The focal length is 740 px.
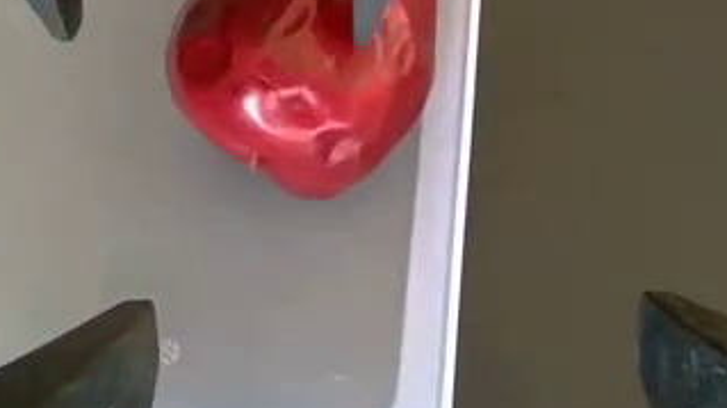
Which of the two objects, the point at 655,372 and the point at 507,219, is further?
the point at 507,219

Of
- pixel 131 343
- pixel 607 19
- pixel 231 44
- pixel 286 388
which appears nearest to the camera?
pixel 131 343

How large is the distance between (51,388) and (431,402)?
12.7cm

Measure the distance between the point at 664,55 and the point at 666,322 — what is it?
18.8 centimetres

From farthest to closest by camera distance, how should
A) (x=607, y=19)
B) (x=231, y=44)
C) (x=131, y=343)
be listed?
(x=607, y=19)
(x=231, y=44)
(x=131, y=343)

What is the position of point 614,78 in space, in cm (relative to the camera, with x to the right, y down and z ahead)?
(8.6, -4.3, 26.1)

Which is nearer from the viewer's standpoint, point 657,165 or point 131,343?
point 131,343

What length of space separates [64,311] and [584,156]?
182mm

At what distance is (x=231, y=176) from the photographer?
0.252m

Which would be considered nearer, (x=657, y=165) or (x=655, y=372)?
(x=655, y=372)

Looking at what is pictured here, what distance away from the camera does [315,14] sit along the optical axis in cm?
19.0

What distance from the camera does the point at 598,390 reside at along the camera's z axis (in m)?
0.240

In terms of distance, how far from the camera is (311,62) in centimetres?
19.0

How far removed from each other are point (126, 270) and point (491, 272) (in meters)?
0.121

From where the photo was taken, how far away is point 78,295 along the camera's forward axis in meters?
0.242

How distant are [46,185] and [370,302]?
118 mm

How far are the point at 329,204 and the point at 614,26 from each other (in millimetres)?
117

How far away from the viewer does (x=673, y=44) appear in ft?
0.865

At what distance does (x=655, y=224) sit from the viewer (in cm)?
25.1

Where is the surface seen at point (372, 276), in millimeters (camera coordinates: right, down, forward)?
(3, 24, 245)

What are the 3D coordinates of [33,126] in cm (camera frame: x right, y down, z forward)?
(-11.6, -2.7, 25.4)

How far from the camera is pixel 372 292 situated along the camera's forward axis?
0.244 metres

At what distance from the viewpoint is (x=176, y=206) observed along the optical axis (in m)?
0.249
